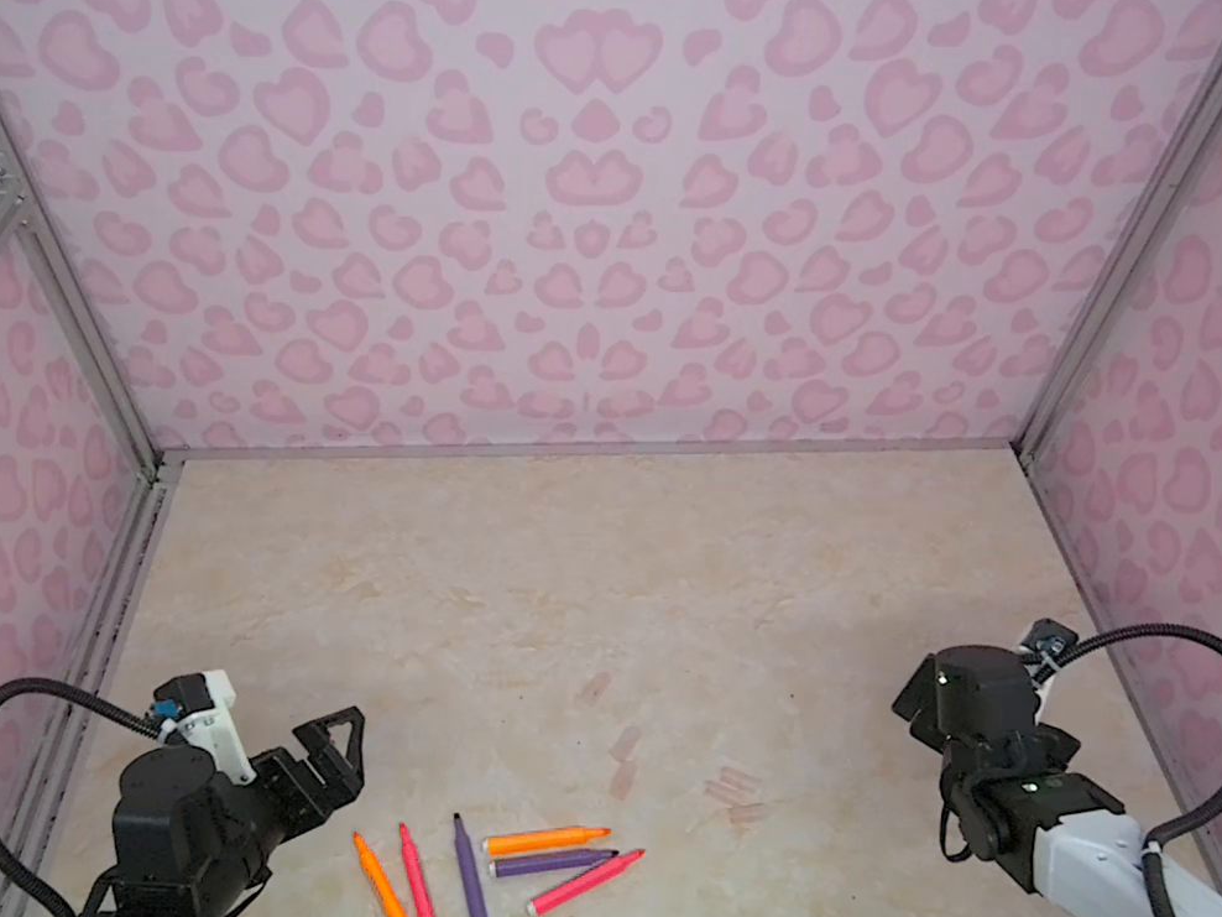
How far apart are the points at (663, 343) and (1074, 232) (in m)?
0.466
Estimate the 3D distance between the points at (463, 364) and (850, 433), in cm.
53.2
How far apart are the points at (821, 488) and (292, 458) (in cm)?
70.0
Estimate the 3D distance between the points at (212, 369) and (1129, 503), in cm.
111.8
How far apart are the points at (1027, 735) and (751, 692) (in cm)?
36.4
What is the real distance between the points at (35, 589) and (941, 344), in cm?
110.8
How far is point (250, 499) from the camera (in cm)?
118.7
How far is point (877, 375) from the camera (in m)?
1.178
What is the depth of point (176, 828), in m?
0.555
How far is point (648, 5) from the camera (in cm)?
85.9
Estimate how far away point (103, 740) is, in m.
0.980
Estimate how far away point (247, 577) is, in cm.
111.1
